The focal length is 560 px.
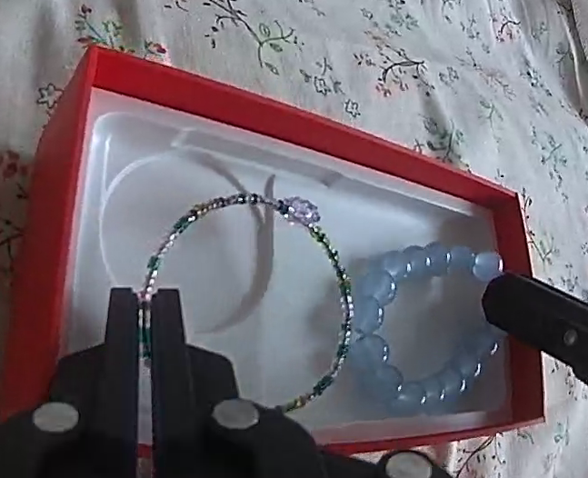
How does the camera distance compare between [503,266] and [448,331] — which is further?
[503,266]

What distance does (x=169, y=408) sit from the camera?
86 mm

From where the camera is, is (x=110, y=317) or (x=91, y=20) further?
(x=91, y=20)

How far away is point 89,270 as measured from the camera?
0.129 metres

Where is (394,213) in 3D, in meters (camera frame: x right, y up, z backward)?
(0.035, 0.008, -0.191)

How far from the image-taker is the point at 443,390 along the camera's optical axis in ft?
0.584

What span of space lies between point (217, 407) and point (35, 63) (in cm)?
14.8

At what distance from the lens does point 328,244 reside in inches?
6.68

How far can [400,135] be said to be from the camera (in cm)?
27.3

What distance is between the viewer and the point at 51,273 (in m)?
0.106

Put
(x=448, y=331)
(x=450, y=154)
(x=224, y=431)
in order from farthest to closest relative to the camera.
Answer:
(x=450, y=154), (x=448, y=331), (x=224, y=431)

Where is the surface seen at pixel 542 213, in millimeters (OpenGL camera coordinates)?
(163, 12, -338)

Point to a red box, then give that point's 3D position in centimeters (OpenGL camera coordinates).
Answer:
(59,177), at (-5.2, 1.3, -11.6)

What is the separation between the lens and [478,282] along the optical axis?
20.3 centimetres

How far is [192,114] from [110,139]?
0.025 m

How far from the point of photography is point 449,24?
383 mm

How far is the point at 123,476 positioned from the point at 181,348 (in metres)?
0.034

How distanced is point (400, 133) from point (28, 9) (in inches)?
7.14

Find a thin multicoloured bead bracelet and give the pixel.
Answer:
(334,268)
